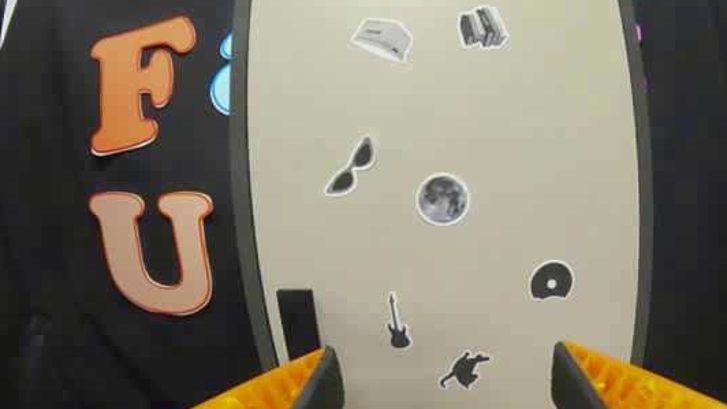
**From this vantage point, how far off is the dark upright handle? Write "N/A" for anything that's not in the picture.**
33.7 centimeters.

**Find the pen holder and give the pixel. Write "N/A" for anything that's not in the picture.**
N/A

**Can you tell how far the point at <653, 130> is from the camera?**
85.9 centimeters.

